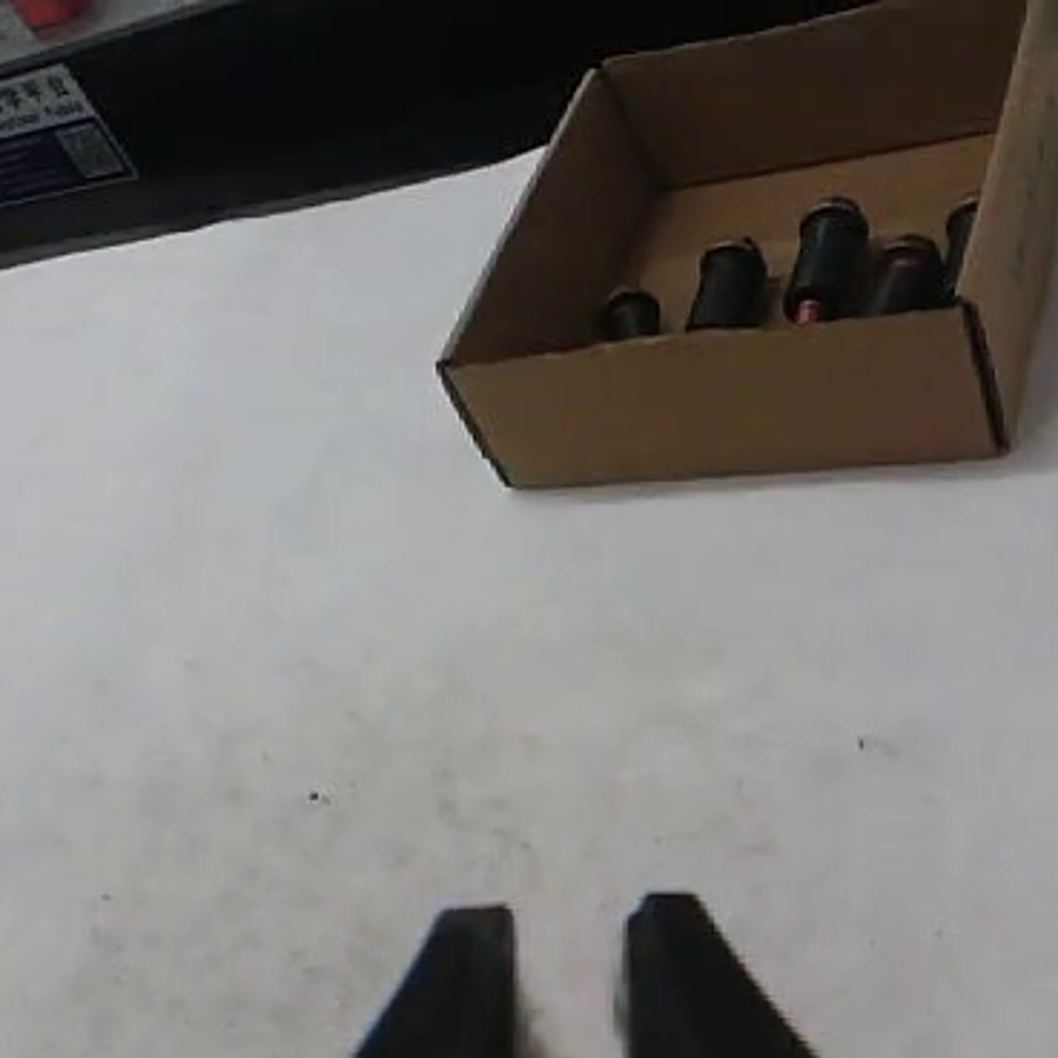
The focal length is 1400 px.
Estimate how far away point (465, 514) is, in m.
0.423
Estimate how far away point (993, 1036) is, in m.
0.255
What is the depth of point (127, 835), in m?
0.389
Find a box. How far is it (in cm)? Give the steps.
Pixel: (721, 402)
Edges: (490, 259), (1057, 223)
Size in the image = sqrt((1057 - 490)^2 + (259 - 223)^2) = 568 px
Physical size: about 15.8 cm
Distance from the camera = focal length * physical size / size in the image = 1400 * 15.8 / 568 = 38.9 cm
